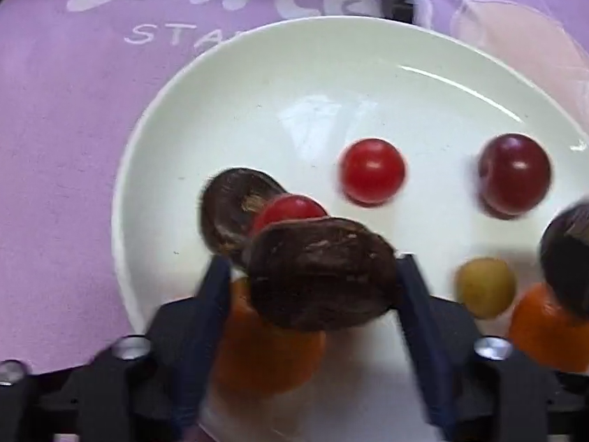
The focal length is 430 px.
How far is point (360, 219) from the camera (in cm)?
19.7
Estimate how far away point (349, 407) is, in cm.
14.3
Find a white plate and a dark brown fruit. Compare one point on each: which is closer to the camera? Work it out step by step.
White plate: pixel (277, 100), depth ≈ 22.8 cm
Dark brown fruit: pixel (316, 273), depth ≈ 10.2 cm
Compare the depths: 10.2 < 22.8
Closer to the camera: dark brown fruit
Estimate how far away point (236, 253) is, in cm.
15.8
